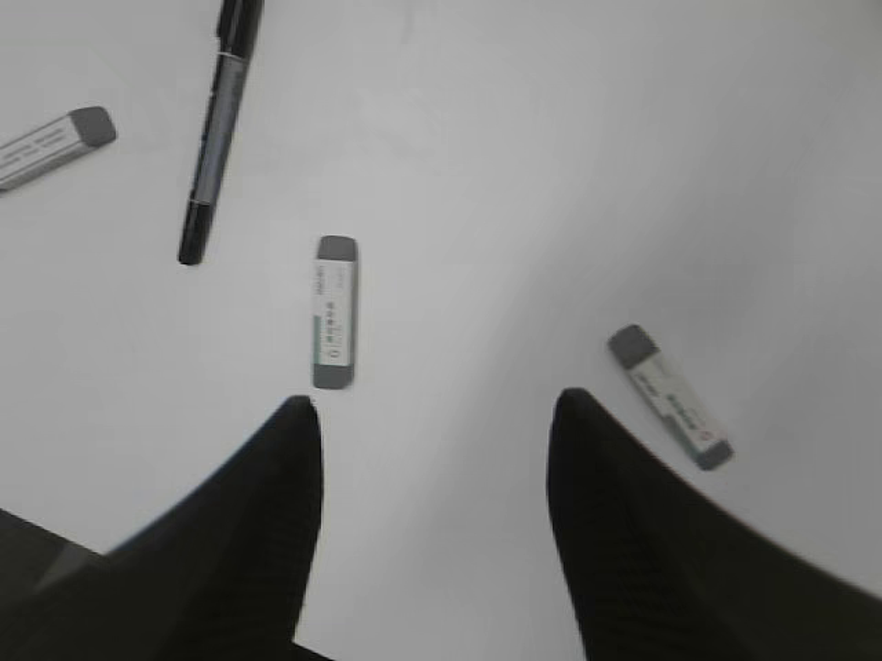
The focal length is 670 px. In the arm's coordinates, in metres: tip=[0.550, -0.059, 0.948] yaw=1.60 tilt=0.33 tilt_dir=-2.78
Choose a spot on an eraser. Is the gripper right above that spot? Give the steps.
Eraser: at (84, 130)
Spot straight below the gripper: (473, 321)
Error right in the picture ≈ -0.162 m
Error up in the picture ≈ 0.080 m
Picture right, in the arm's axes = (cos(yaw), sin(yaw)) = (cos(1.60), sin(1.60)) = (-0.029, 1.000)
Picture up, in the arm's axes = (-sin(yaw), cos(yaw)) = (-1.000, -0.029)
Move = error right * picture right + error up * picture up = -0.162 * (-0.029, 1.000) + 0.080 * (-1.000, -0.029) = (-0.075, -0.164) m
New position = tip + move = (0.550, -0.059) + (-0.075, -0.164) = (0.475, -0.223) m
Distance to move = sqrt((-0.075)^2 + (-0.164)^2) = 0.180 m
Lined up (within 0.02 m)? 0.180 >= 0.02, so no
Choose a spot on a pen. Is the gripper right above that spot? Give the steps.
Pen: at (240, 24)
Spot straight below the gripper: (473, 321)
Error right in the picture ≈ -0.094 m
Error up in the picture ≈ 0.122 m
Picture right, in the arm's axes = (cos(yaw), sin(yaw)) = (cos(1.60), sin(1.60)) = (-0.029, 1.000)
Picture up, in the arm's axes = (-sin(yaw), cos(yaw)) = (-1.000, -0.029)
Move = error right * picture right + error up * picture up = -0.094 * (-0.029, 1.000) + 0.122 * (-1.000, -0.029) = (-0.119, -0.098) m
New position = tip + move = (0.550, -0.059) + (-0.119, -0.098) = (0.431, -0.157) m
Distance to move = sqrt((-0.119)^2 + (-0.098)^2) = 0.154 m
Lined up (within 0.02 m)? 0.154 >= 0.02, so no
